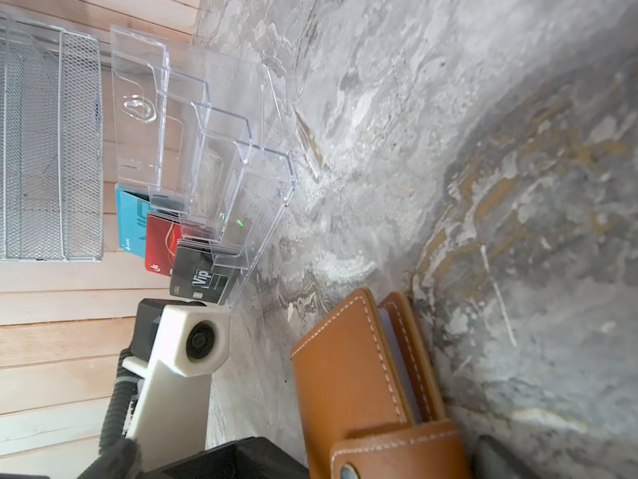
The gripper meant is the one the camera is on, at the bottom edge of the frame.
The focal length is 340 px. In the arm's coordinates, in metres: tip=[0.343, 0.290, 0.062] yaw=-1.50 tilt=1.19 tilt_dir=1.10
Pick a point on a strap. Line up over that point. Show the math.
Strap: at (410, 467)
Spot straight below the gripper: (361, 440)
Error right in the picture ≈ 0.015 m
Error up in the picture ≈ -0.001 m
Picture right, in the arm's axes = (cos(yaw), sin(yaw)) = (cos(-1.50), sin(-1.50)) = (0.071, -0.997)
Picture up, in the arm's axes = (-sin(yaw), cos(yaw)) = (0.997, 0.071)
Move = error right · picture right + error up · picture up = 0.015 · (0.071, -0.997) + (-0.001) · (0.997, 0.071) = (0.000, -0.015) m
Target = tip + move = (0.343, 0.290) + (0.000, -0.015) = (0.343, 0.275) m
Distance to move = √(0.000² + (-0.015)²) = 0.015 m
Lined up to begin with (within 0.02 m)? 0.015 < 0.02, so yes
